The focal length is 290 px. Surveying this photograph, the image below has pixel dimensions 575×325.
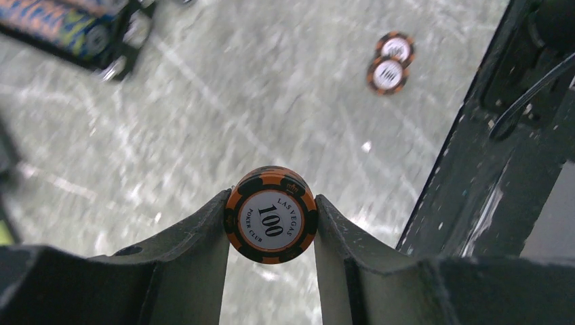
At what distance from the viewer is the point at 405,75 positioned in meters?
0.299

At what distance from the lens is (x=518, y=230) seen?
0.302 meters

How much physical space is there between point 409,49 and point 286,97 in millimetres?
136

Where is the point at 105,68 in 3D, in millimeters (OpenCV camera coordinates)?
(-178, -95, 285)

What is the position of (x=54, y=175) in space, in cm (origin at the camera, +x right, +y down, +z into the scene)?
(-26.9, 1.3, 33.5)

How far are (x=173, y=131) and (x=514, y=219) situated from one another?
1.232 feet

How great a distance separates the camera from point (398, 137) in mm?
309

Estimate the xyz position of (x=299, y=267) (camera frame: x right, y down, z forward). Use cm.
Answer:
(1.4, 11.5, 32.4)

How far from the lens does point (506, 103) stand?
0.294m

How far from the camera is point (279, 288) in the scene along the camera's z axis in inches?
12.85

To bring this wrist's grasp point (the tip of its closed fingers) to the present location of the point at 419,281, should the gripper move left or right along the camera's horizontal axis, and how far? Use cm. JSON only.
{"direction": "right", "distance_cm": 2.5}

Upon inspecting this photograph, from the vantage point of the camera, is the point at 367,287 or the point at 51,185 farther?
the point at 51,185

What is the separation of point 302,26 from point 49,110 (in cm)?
30.1

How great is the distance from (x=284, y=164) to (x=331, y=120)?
0.229ft

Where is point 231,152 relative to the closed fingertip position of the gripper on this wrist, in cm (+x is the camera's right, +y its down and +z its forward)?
(-5.4, -3.0, 17.1)

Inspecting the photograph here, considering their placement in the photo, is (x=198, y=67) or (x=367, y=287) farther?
(x=198, y=67)

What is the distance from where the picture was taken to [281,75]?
313mm

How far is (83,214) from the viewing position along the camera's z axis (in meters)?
0.335

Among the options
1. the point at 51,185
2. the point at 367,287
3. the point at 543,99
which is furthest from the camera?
the point at 51,185

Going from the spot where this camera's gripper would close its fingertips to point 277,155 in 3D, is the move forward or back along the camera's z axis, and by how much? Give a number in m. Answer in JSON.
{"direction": "forward", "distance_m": 0.169}

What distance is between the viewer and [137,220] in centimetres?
33.2

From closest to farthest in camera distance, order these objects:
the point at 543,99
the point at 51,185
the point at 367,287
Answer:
the point at 367,287
the point at 543,99
the point at 51,185

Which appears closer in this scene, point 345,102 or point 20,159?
point 345,102

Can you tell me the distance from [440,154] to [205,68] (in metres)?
0.268

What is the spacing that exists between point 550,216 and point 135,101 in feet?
1.504

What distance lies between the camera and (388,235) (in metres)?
0.316

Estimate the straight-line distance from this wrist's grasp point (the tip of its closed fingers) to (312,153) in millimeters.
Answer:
172
